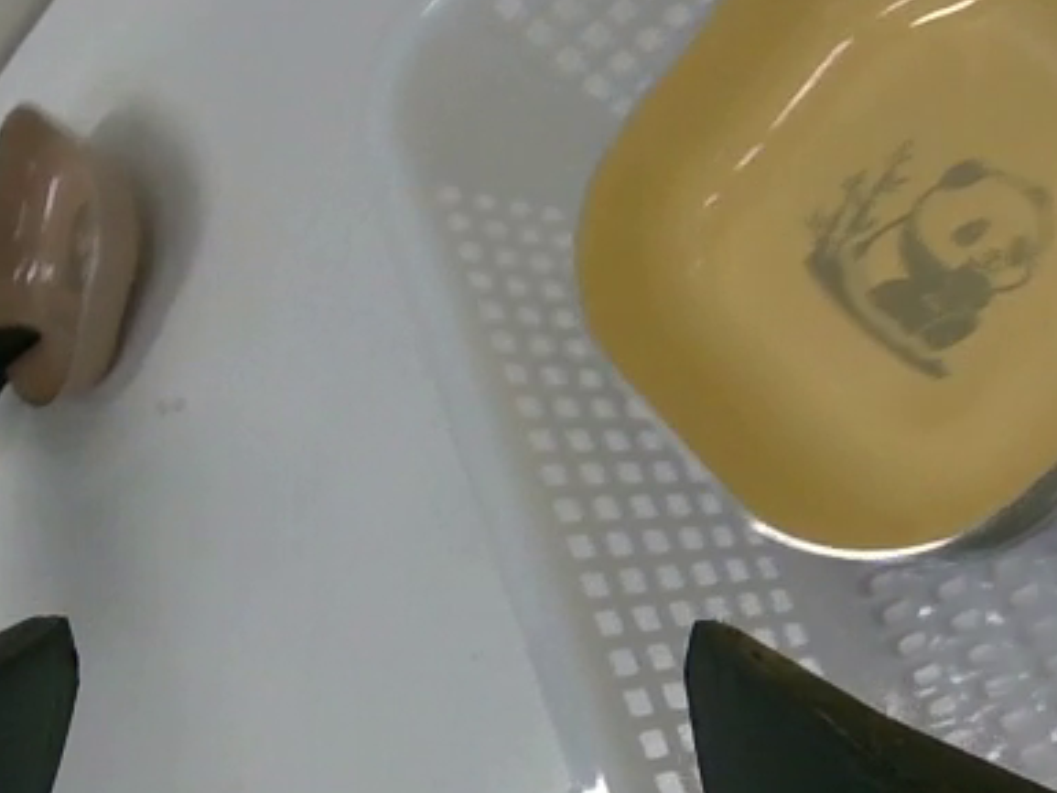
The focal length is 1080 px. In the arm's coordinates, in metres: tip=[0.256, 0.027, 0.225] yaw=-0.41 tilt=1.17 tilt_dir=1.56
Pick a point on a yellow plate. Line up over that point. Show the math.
Yellow plate: pixel (937, 193)
Going straight down, the gripper lands at: (904, 654)
Gap right in the image ≈ 0.029 m
Gap up in the image ≈ 0.114 m
Image right, in the arm's axes = (cos(yaw), sin(yaw)) = (cos(-0.41), sin(-0.41)) = (0.917, -0.399)
Image up, in the arm's axes = (-sin(yaw), cos(yaw)) = (0.399, 0.917)
Move = gap right × image right + gap up × image up = 0.029 × (0.917, -0.399) + 0.114 × (0.399, 0.917) = (0.072, 0.093) m
Goal = tip + move = (0.256, 0.027) + (0.072, 0.093) = (0.328, 0.120) m
Distance to move = √(0.072² + 0.093²) = 0.118 m
Lined up already (within 0.02 m)? 0.118 ≥ 0.02, so no
